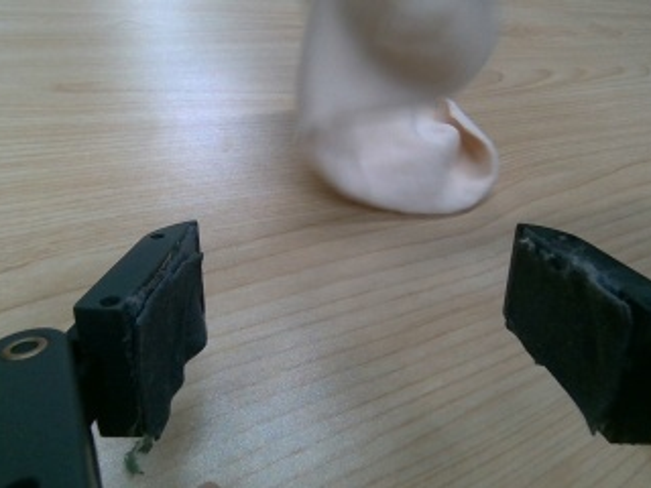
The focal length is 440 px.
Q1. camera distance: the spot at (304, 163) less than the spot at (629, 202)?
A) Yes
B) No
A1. A) Yes

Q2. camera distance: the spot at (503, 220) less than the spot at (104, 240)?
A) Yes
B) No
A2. B) No

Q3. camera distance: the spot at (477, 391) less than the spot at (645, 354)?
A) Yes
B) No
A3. B) No

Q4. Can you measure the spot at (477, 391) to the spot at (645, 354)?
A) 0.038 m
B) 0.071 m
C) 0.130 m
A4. B) 0.071 m

